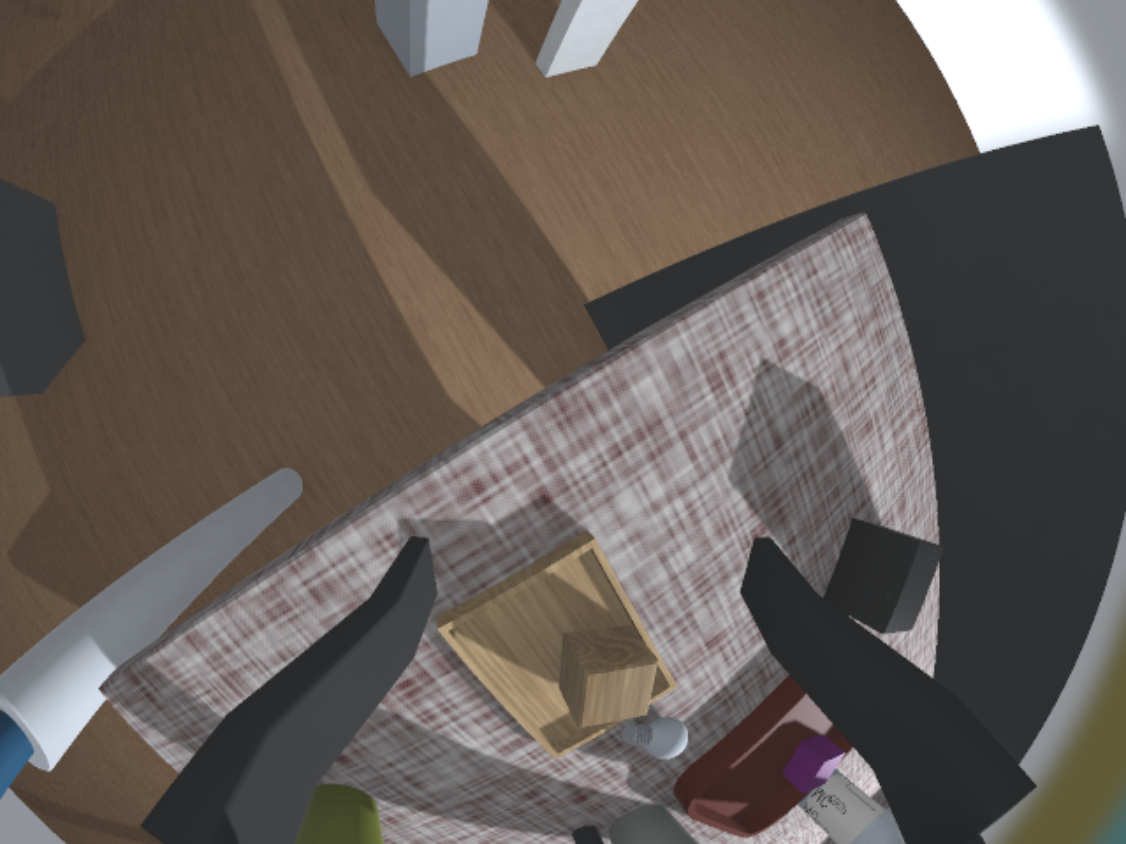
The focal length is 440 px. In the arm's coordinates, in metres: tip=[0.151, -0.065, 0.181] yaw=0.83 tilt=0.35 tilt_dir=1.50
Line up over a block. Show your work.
Block: pixel (813, 763)
Going straight down, the gripper lands at: (531, 497)
Error right in the picture ≈ 0.251 m
Error up in the picture ≈ -0.280 m
Picture right, in the arm's axes = (cos(yaw), sin(yaw)) = (cos(0.83), sin(0.83)) = (0.675, 0.738)
Picture up, in the arm's axes = (-sin(yaw), cos(yaw)) = (-0.738, 0.675)
Move = error right * picture right + error up * picture up = 0.251 * (0.675, 0.738) + (-0.280) * (-0.738, 0.675) = (0.376, -0.004) m
New position = tip + move = (0.151, -0.065) + (0.376, -0.004) = (0.527, -0.069) m
Length of the move = sqrt(0.376^2 + (-0.004)^2) = 0.376 m
Already lined up (within 0.02 m)? 0.376 >= 0.02, so no
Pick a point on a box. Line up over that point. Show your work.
Box: pixel (882, 577)
Going straight down, the gripper lands at: (531, 497)
Error right in the picture ≈ 0.230 m
Error up in the picture ≈ -0.069 m
Picture right, in the arm's axes = (cos(yaw), sin(yaw)) = (cos(0.83), sin(0.83)) = (0.675, 0.738)
Picture up, in the arm's axes = (-sin(yaw), cos(yaw)) = (-0.738, 0.675)
Move = error right * picture right + error up * picture up = 0.230 * (0.675, 0.738) + (-0.069) * (-0.738, 0.675) = (0.206, 0.123) m
New position = tip + move = (0.151, -0.065) + (0.206, 0.123) = (0.357, 0.058) m
Length of the move = sqrt(0.206^2 + 0.123^2) = 0.240 m
Already lined up (within 0.02 m)? 0.240 >= 0.02, so no
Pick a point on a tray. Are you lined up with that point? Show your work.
Tray: pixel (535, 632)
Going straight down, the gripper lands at: (531, 497)
Error right in the picture ≈ 0.002 m
Error up in the picture ≈ -0.072 m
Picture right, in the arm's axes = (cos(yaw), sin(yaw)) = (cos(0.83), sin(0.83)) = (0.675, 0.738)
Picture up, in the arm's axes = (-sin(yaw), cos(yaw)) = (-0.738, 0.675)
Move = error right * picture right + error up * picture up = 0.002 * (0.675, 0.738) + (-0.072) * (-0.738, 0.675) = (0.054, -0.047) m
New position = tip + move = (0.151, -0.065) + (0.054, -0.047) = (0.205, -0.112) m
Length of the move = sqrt(0.054^2 + (-0.047)^2) = 0.072 m
Lined up (within 0.02 m)? 0.072 >= 0.02, so no
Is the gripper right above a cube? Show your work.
Cube: pixel (606, 676)
Going straight down, the gripper lands at: (531, 497)
Error right in the picture ≈ 0.026 m
Error up in the picture ≈ -0.078 m
Picture right, in the arm's axes = (cos(yaw), sin(yaw)) = (cos(0.83), sin(0.83)) = (0.675, 0.738)
Picture up, in the arm's axes = (-sin(yaw), cos(yaw)) = (-0.738, 0.675)
Move = error right * picture right + error up * picture up = 0.026 * (0.675, 0.738) + (-0.078) * (-0.738, 0.675) = (0.075, -0.033) m
New position = tip + move = (0.151, -0.065) + (0.075, -0.033) = (0.226, -0.098) m
Length of the move = sqrt(0.075^2 + (-0.033)^2) = 0.082 m
Lined up (within 0.02 m)? 0.082 >= 0.02, so no
